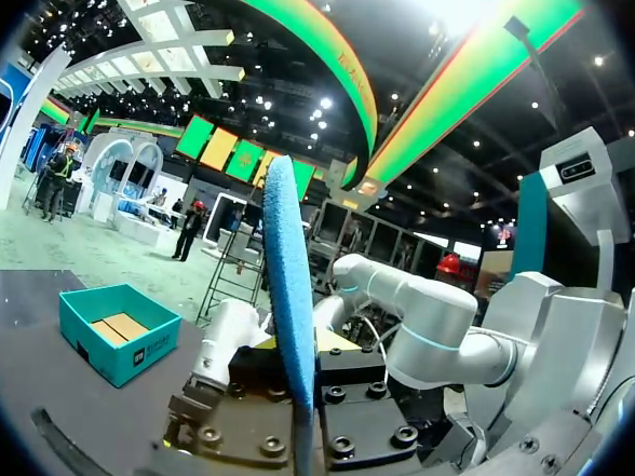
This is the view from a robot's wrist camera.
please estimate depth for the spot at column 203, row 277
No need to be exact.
4.4 metres
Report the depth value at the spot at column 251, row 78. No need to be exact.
4.8 metres
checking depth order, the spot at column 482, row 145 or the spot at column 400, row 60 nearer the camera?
the spot at column 400, row 60
